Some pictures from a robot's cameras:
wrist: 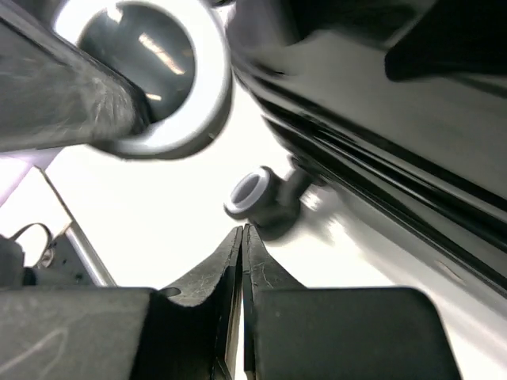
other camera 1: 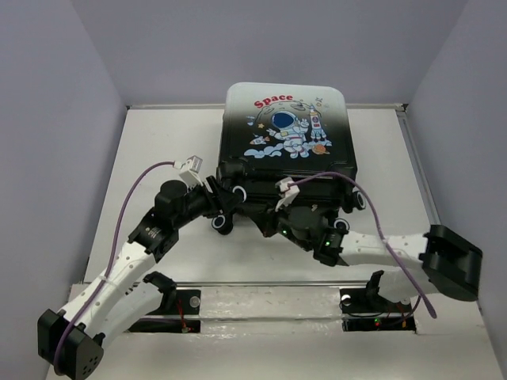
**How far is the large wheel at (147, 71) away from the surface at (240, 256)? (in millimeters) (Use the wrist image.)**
77

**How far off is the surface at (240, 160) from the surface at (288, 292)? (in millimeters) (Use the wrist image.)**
311

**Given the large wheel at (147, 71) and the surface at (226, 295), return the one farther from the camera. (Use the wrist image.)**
large wheel at (147, 71)

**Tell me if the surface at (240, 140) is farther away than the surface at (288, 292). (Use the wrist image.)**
yes

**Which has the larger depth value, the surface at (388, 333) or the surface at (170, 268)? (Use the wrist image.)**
surface at (170, 268)

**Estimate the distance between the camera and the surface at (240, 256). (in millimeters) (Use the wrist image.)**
104

